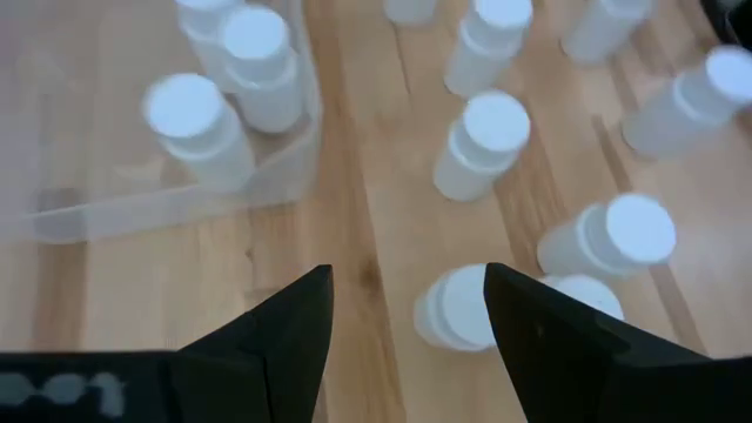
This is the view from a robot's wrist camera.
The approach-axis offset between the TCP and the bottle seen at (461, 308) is 45 mm.
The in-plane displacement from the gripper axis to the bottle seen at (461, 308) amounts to 25 mm to the right and 39 mm down.
